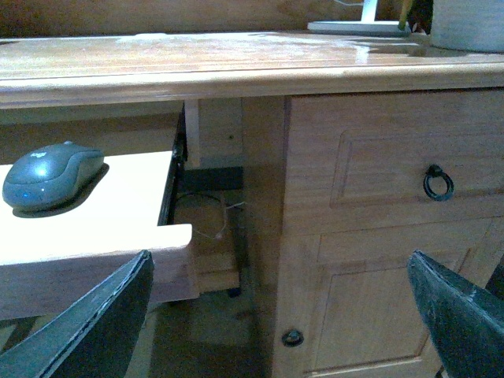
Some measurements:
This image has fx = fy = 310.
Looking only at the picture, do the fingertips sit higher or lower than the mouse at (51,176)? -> Lower
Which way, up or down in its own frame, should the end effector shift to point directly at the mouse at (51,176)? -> Down
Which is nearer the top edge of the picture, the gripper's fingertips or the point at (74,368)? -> The gripper's fingertips
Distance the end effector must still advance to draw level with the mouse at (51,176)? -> Roughly 14.0 cm
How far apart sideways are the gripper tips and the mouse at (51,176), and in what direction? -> 16.4 cm left
